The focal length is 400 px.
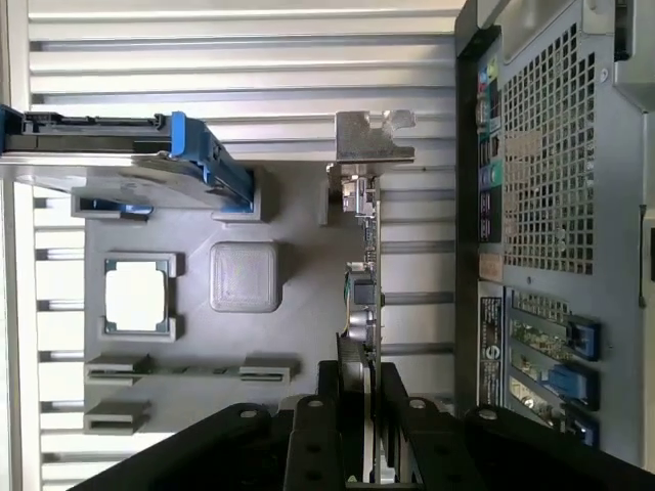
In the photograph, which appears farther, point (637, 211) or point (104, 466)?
point (104, 466)

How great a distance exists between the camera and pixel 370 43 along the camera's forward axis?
30.2 cm

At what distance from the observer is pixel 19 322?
1.020 feet

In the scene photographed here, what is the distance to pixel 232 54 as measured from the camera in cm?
30.4

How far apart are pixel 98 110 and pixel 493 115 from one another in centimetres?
28.9

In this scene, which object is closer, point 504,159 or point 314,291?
point 504,159

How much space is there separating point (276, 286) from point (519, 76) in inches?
7.20

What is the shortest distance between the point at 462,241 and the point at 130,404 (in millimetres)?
270

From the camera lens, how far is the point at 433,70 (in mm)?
301

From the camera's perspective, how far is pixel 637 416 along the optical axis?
0.456 feet

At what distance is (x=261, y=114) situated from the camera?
305 mm

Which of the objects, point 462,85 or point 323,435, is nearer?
point 323,435

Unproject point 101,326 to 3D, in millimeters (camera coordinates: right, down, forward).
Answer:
(-164, 56, 291)

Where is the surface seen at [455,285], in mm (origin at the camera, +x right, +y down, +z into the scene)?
(93, 26, 290)

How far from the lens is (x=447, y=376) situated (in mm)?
305

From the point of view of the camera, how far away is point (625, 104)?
143 millimetres

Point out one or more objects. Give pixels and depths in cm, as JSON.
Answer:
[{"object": "gpu", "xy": [362, 281], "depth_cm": 14.8}]

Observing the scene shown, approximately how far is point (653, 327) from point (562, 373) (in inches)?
1.95
